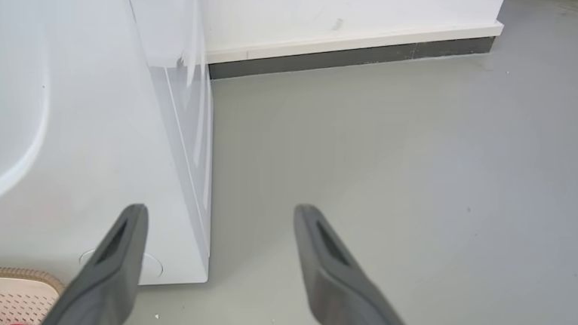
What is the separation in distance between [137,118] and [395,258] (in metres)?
0.47

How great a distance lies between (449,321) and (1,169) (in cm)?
60.1

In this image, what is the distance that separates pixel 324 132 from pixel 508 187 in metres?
0.34

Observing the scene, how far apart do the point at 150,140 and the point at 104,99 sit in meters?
0.06

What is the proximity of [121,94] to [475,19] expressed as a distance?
925 millimetres

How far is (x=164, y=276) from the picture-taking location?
0.51 meters

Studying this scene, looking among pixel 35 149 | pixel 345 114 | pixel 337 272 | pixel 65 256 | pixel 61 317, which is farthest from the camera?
pixel 345 114

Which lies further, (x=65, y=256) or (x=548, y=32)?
(x=548, y=32)

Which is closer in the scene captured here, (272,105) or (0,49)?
(0,49)

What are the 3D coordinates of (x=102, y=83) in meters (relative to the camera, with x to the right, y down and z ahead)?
(-0.147, -0.064, 0.277)

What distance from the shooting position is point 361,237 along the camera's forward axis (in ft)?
2.09

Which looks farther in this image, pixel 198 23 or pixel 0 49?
pixel 198 23

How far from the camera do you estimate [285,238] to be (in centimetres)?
63.1

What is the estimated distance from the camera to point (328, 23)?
3.032 ft

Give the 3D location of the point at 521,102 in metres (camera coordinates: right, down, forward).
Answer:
(0.485, -0.124, 0.896)

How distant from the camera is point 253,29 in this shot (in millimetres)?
906

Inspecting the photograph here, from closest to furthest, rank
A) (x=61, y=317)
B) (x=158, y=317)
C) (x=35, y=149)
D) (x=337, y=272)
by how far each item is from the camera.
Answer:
1. (x=61, y=317)
2. (x=337, y=272)
3. (x=35, y=149)
4. (x=158, y=317)

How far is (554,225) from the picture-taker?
0.67 meters

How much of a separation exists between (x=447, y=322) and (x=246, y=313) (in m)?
0.28

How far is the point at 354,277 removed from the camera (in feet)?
0.28

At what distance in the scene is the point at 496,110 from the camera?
874mm

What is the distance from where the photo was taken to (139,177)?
356 mm

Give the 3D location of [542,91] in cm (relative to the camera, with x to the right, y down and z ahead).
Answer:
(54.1, -15.1, 92.2)
